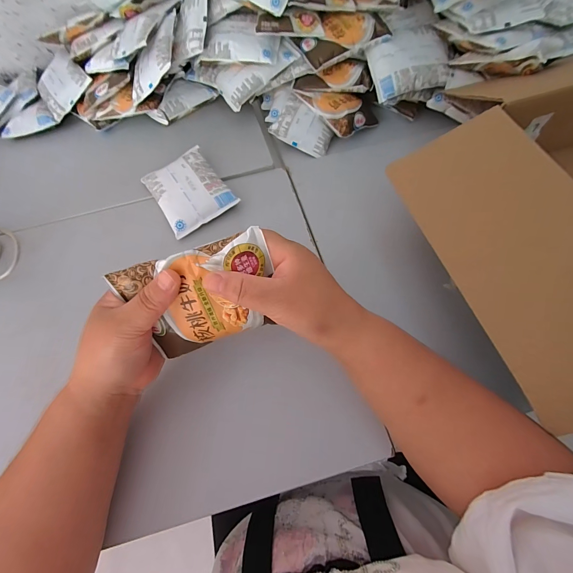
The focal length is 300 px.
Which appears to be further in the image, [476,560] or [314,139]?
[314,139]

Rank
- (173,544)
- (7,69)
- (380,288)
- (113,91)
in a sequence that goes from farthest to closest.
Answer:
(173,544) → (7,69) → (113,91) → (380,288)

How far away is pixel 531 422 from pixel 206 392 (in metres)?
0.294

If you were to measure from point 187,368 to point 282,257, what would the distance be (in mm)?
182

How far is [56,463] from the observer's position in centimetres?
22.6

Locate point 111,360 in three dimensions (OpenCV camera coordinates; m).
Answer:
(-0.136, 0.057, 0.230)

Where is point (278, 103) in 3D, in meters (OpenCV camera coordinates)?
(-0.013, -0.300, 0.484)

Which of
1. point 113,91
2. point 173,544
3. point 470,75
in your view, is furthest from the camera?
point 173,544

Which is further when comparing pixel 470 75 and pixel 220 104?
pixel 220 104

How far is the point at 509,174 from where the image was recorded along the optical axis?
288 millimetres

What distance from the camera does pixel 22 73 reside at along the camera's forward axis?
575 millimetres

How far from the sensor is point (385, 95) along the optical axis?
435 millimetres

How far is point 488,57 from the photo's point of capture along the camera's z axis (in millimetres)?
402

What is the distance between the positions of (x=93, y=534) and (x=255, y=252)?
26.6 cm

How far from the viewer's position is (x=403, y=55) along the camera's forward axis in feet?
1.401

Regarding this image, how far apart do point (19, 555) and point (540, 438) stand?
1.257 ft

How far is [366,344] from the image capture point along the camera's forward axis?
230 mm

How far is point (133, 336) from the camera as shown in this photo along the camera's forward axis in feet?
0.748

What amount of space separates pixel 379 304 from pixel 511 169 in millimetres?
190

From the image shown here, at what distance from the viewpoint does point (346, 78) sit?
17.64 inches

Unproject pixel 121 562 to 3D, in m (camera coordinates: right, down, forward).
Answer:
(-0.487, 0.814, 0.875)

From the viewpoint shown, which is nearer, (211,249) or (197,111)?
(211,249)

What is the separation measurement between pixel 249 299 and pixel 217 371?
0.147 metres
